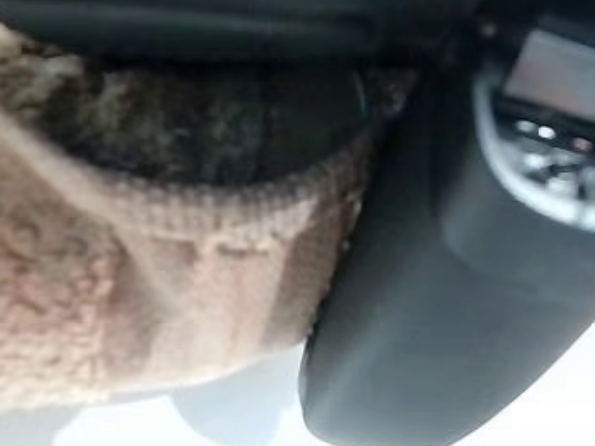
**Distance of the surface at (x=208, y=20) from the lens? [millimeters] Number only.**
60

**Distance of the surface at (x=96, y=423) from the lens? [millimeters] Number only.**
122

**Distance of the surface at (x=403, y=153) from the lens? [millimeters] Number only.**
63

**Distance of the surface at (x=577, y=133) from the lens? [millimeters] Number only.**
52

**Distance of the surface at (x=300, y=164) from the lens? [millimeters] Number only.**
72

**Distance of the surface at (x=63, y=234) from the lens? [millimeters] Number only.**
69

